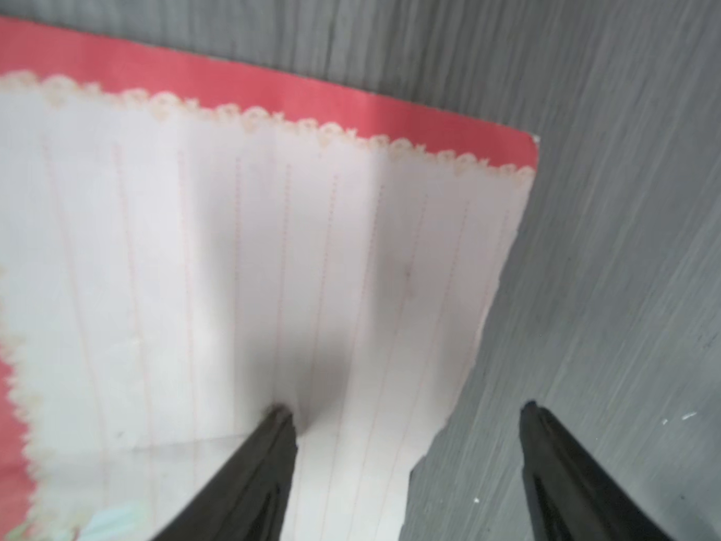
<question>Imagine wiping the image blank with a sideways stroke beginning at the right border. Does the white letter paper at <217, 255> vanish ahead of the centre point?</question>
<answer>no</answer>
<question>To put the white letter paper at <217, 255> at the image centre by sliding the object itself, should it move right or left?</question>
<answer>right</answer>
